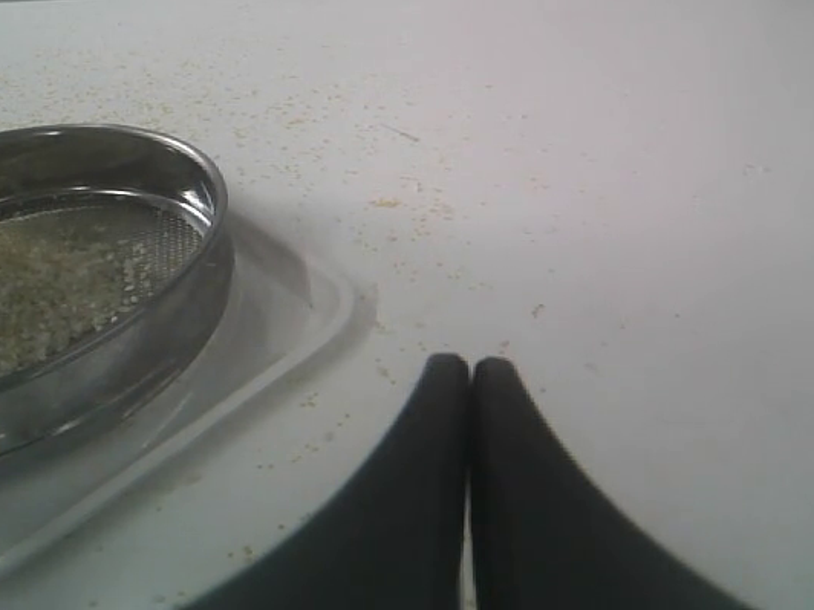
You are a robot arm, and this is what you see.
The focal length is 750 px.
The TCP must translate sideways to align with the tray @ 274,335, by 8.4 cm to the left.
The lateral shift required before the jaws line up with the sieve @ 190,268 is 10.9 cm to the left.
The forward distance from the fingertips along the gripper's pointing direction to the sieve @ 190,268 is 17.4 cm.
Looking through the camera, the tray @ 274,335 is about 33.6 cm away.
